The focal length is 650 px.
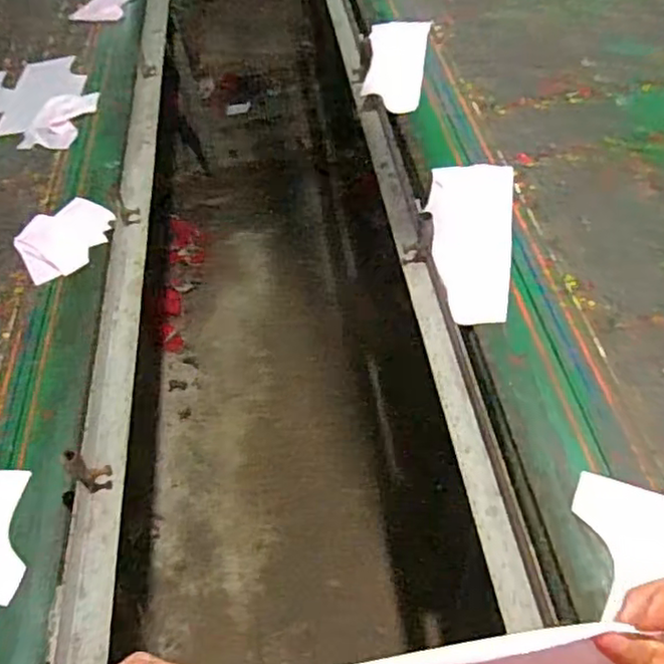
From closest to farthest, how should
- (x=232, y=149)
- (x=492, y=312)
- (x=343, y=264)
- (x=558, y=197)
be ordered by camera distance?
(x=492, y=312) < (x=558, y=197) < (x=343, y=264) < (x=232, y=149)

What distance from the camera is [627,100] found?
107.2 cm

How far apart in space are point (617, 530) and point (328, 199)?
2.134m

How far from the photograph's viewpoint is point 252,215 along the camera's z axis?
261.8 cm

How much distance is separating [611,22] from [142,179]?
3.101 feet

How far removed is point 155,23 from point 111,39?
12.0cm

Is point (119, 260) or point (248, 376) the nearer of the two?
point (119, 260)

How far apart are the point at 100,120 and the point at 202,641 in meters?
1.152

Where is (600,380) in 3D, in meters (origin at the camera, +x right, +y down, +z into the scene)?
(0.288, 0.053, 0.727)

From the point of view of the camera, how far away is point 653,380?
72.2 centimetres

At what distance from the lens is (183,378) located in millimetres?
2033

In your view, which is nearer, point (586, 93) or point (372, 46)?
point (586, 93)

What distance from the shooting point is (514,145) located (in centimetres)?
103.6

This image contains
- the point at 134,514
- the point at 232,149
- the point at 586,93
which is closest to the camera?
the point at 586,93

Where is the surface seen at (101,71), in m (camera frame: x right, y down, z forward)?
(-0.518, -0.582, 1.469)

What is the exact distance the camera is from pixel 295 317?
2.240 metres

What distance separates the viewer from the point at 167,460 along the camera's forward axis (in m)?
1.775

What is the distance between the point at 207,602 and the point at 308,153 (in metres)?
1.943

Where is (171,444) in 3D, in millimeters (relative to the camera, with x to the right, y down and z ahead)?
(-461, 322, 1832)

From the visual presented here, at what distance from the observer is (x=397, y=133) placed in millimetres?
1109

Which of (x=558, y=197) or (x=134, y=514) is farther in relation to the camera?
(x=134, y=514)

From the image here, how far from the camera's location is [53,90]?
1.447 m

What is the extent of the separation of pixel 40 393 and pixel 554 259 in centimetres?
67.7
